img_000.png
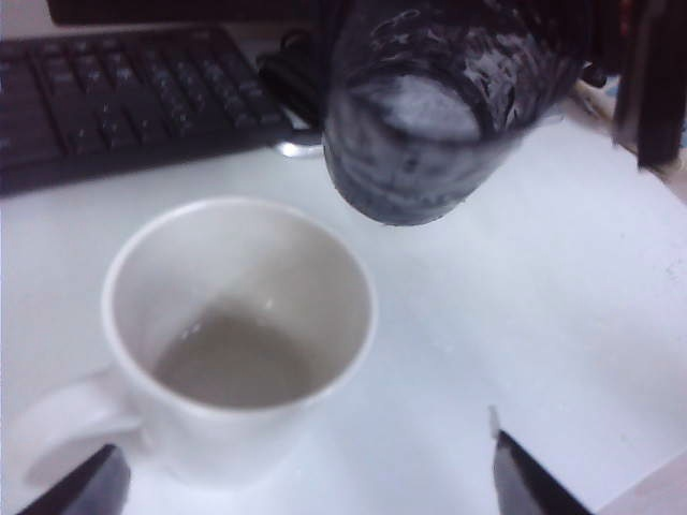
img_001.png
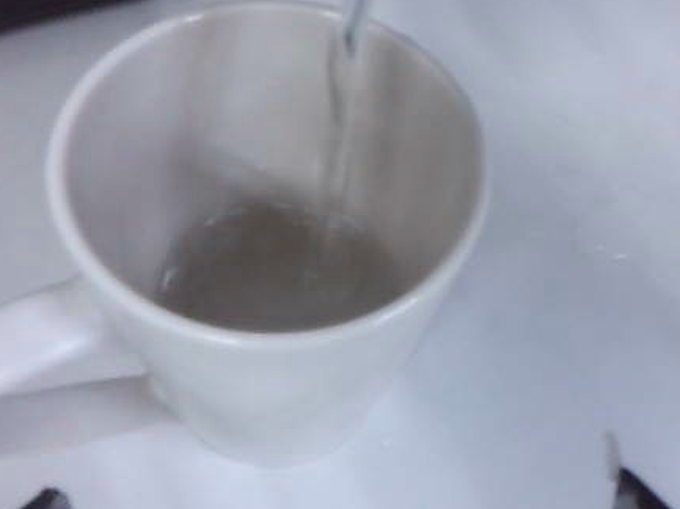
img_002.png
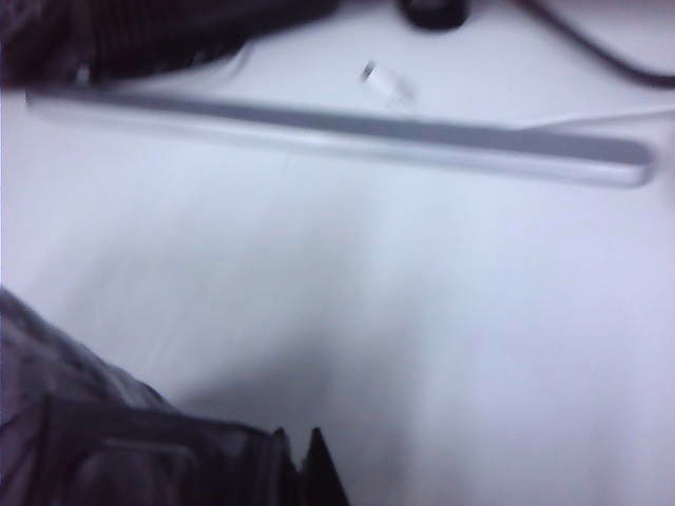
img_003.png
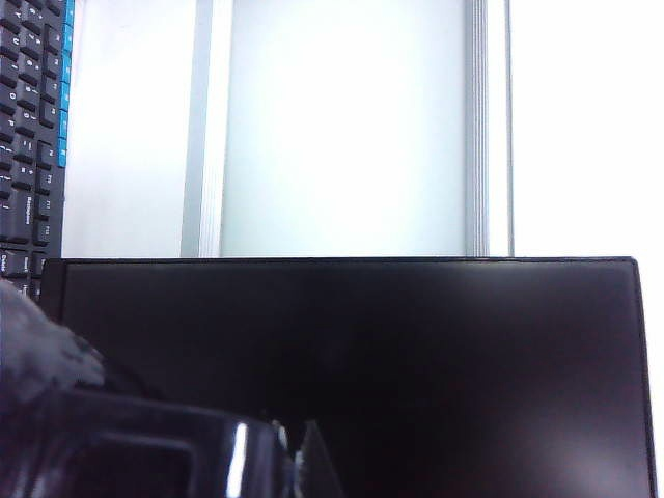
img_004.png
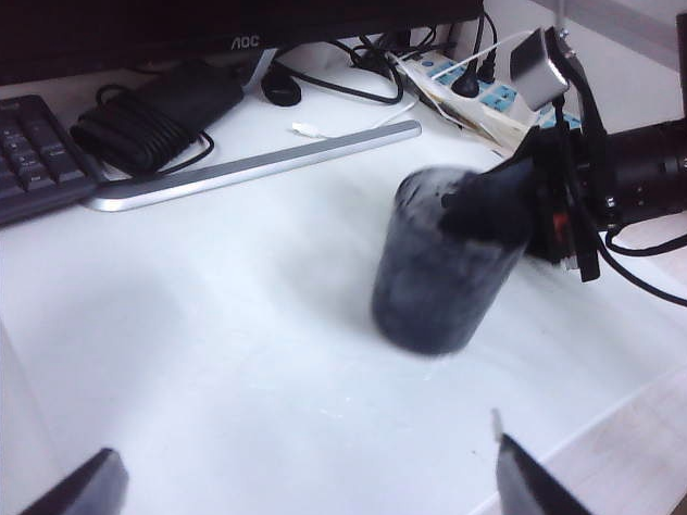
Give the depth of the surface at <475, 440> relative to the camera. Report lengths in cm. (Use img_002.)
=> Roughly 14.0 centimeters
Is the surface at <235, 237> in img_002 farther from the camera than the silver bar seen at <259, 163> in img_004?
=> No
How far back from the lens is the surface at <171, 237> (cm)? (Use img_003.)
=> Roughly 44.9 centimeters
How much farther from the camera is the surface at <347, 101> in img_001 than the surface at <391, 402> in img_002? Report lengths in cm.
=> 2.3 centimeters
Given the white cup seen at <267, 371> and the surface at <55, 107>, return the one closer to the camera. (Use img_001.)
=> The white cup seen at <267, 371>
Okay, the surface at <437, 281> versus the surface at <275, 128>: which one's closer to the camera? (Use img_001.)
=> The surface at <437, 281>
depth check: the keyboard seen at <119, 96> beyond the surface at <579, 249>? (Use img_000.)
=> No
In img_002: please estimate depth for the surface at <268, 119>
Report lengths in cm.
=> Roughly 23.1 centimeters
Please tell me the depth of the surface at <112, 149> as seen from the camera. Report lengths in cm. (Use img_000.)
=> Roughly 30.2 centimeters
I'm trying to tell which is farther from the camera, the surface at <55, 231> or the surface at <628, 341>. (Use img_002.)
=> The surface at <55, 231>
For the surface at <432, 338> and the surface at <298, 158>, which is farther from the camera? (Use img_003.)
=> The surface at <298, 158>
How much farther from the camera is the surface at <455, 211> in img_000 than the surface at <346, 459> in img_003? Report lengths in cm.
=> 15.5 centimeters
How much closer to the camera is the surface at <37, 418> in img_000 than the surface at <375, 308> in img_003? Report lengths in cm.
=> 10.4 centimeters
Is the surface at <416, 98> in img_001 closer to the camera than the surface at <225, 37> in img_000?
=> Yes
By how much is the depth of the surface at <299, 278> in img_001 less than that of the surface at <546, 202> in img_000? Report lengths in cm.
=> 17.7 centimeters
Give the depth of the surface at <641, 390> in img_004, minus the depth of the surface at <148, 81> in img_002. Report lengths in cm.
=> 5.5 centimeters
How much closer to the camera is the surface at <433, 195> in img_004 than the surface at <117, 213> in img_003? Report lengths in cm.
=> 17.8 centimeters
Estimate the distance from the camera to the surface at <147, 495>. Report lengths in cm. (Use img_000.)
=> Roughly 21.9 centimeters
